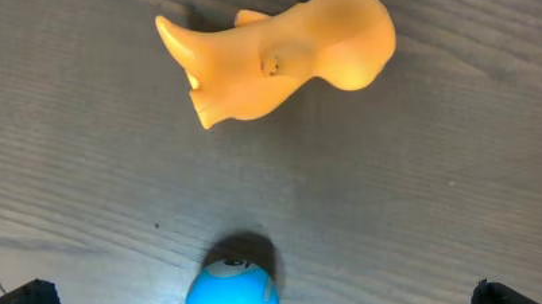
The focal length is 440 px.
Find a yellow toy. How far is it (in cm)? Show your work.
Pixel: (328, 41)
Edges: (186, 71), (394, 31)
Apparent size = √((394 - 186)² + (71 - 31)²) = 212 px
Real size ≈ 13.1 cm
Depth = focal length · real size / apparent size = 440 · 13.1 / 212 = 27.2 cm
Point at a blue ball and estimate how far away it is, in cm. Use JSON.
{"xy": [232, 299], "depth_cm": 25.3}
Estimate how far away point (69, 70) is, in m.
0.32
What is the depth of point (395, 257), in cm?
31.2
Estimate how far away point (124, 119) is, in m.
0.32
